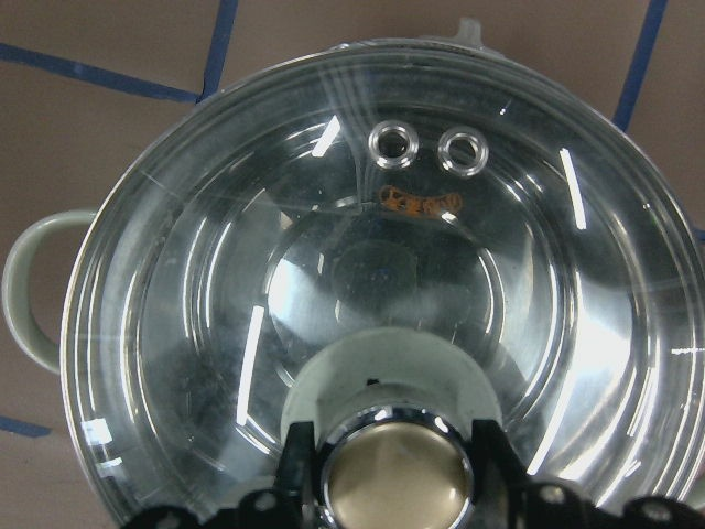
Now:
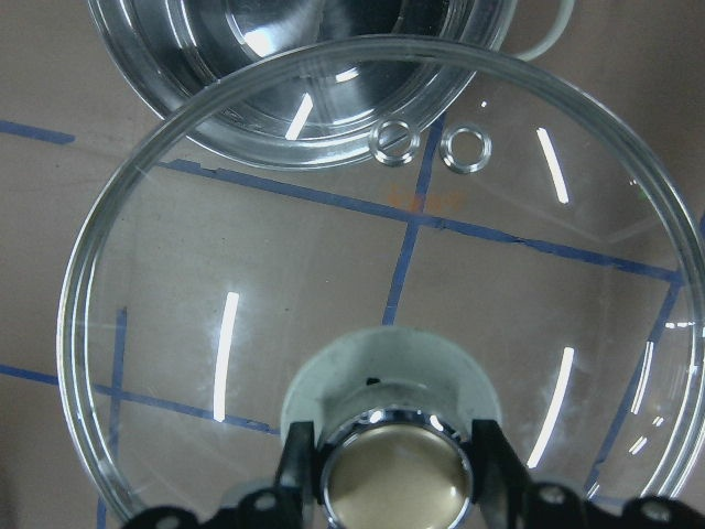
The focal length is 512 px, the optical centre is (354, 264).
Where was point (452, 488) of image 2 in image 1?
moved
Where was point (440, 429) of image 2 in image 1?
moved
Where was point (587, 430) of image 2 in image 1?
out of view
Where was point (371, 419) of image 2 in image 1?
moved
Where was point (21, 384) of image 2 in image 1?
out of view
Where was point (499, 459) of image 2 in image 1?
on the gripper
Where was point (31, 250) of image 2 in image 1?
out of view
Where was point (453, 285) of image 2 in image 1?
out of view
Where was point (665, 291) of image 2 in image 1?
out of view
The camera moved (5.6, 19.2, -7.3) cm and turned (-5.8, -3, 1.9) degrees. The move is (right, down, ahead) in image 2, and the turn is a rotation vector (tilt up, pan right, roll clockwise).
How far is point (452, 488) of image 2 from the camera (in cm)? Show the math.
In image 1: it moved, so can't triangulate
Estimated depth ~ 13.6 cm
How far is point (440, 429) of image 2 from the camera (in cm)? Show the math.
In image 1: it moved, so can't triangulate
Estimated depth ~ 13.6 cm
